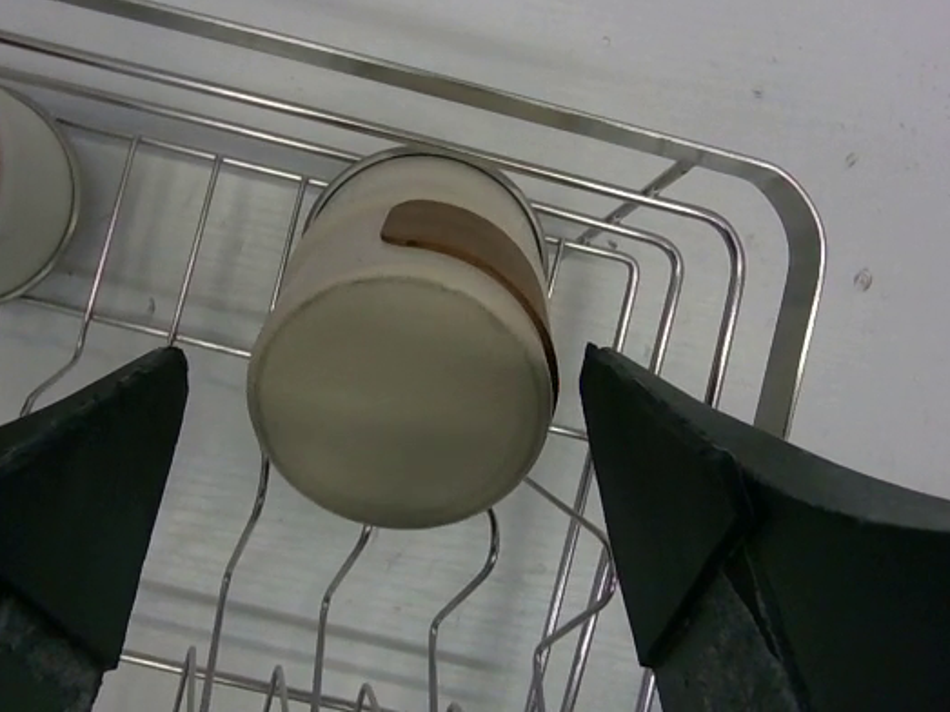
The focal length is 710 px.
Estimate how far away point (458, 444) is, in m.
0.147
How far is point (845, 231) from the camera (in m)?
0.269
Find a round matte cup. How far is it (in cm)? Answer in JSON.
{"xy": [402, 371], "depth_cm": 14.2}
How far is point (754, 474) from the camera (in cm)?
7.8
